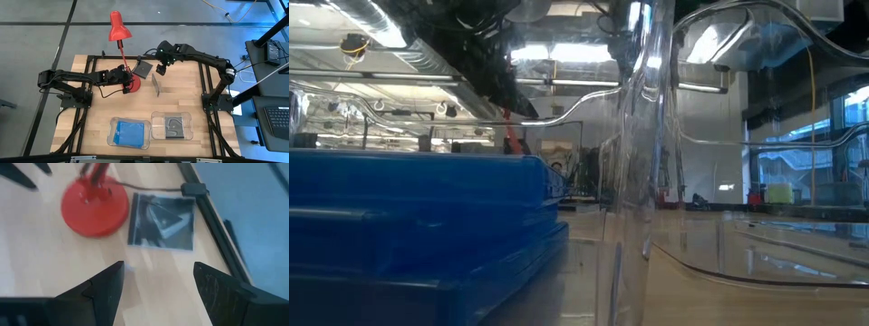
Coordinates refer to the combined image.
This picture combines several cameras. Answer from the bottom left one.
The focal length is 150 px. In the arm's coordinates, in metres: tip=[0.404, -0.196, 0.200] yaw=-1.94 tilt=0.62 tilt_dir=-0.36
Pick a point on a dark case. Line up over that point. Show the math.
Dark case: at (162, 222)
Going straight down, the gripper lands at: (149, 279)
Gap right in the image ≈ 0.030 m
Gap up in the image ≈ 0.123 m
Image right, in the arm's axes = (cos(yaw), sin(yaw)) = (cos(-1.94), sin(-1.94)) = (-0.361, -0.933)
Image up, in the arm's axes = (-sin(yaw), cos(yaw)) = (0.933, -0.361)
Move = gap right · image right + gap up · image up = 0.030 · (-0.361, -0.933) + 0.123 · (0.933, -0.361) = (0.104, -0.072) m
Goal = tip + move = (0.404, -0.196) + (0.104, -0.072) = (0.508, -0.268) m
Distance to move = √(0.104² + (-0.072)²) = 0.126 m
Lined up to begin with (within 0.02 m)? 0.126 ≥ 0.02, so no
